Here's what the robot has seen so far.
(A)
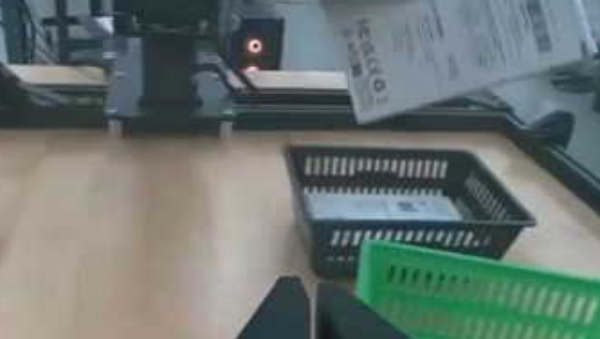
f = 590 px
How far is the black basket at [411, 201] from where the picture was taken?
It's roughly 18.0 in from the lens.
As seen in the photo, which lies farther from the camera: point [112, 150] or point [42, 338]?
The farther one is point [112, 150].
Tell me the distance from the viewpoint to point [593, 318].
It's roughly 13.0 in from the lens.
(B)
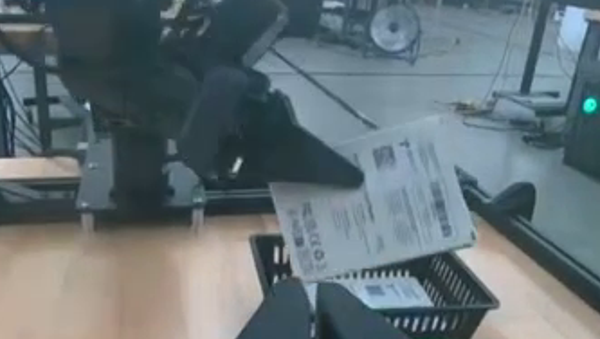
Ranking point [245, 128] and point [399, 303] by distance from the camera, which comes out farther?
Point [399, 303] is farther.
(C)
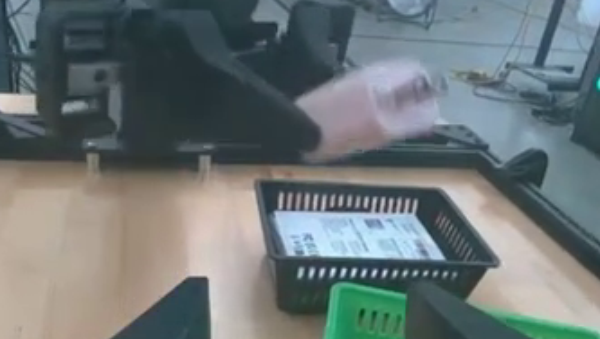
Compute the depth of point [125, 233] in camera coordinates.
18.0 in from the camera.
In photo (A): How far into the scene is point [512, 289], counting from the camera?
That's 13.1 in.
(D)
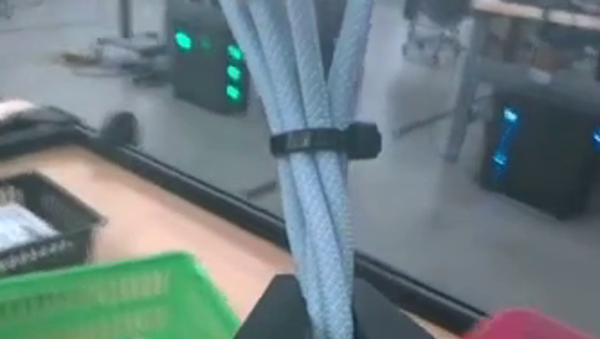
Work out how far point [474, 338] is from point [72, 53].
Close to 177.5 in.
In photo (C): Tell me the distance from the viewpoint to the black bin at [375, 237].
The depth is 16.9 in.
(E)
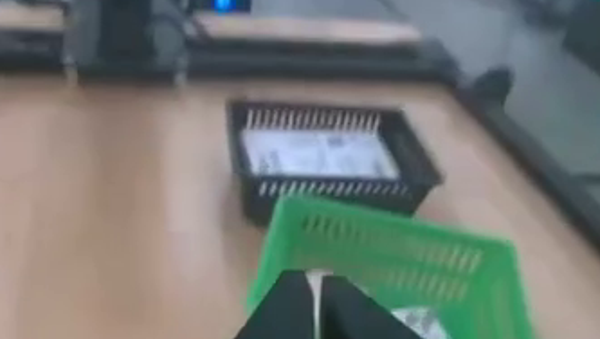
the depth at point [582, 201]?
The camera is 20.1 in from point [582, 201].
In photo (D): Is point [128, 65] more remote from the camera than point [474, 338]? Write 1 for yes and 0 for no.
1
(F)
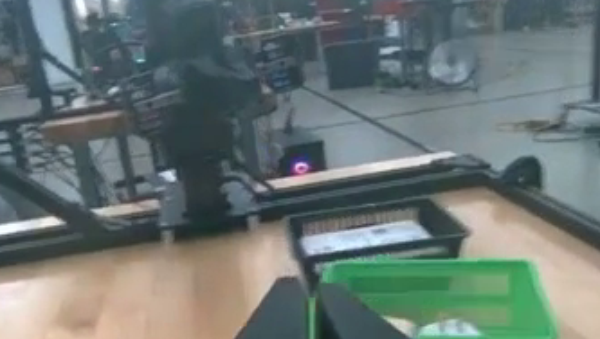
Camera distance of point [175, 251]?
27.2 in, roughly.
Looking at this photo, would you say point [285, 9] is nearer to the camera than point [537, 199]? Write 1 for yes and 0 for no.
0
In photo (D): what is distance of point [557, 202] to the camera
It's roughly 107.9 in from the lens.
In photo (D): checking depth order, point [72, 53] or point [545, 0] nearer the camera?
Point [545, 0] is closest.
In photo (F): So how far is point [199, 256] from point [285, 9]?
179.4 in
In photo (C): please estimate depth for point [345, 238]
Around 16.7 in.
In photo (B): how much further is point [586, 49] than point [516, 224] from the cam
It's 127.2 in farther away.
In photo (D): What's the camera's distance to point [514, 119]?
It's roughly 112.1 in from the lens.
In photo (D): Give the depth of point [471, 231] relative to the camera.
96.9 in.
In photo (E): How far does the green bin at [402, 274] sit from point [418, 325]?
It comes to 2.7 in.
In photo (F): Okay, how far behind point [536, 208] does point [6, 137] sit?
Looks like 50.9 in.
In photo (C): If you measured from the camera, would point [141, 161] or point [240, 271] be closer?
Point [240, 271], by the look of it.
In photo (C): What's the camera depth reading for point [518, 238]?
21.4 in.
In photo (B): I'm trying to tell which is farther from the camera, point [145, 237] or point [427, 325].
Point [145, 237] is deeper.
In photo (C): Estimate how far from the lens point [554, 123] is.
Estimated at 149.5 in.
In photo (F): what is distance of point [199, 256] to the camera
Maybe 26.1 in.
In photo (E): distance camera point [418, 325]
About 12.8 in from the camera.
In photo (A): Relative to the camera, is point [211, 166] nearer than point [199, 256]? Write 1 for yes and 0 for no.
0
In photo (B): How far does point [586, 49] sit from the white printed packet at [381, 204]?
Just about 155.4 in.
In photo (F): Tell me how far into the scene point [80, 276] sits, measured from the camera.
25.3 in, roughly.
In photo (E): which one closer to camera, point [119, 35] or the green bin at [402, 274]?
The green bin at [402, 274] sits closer.
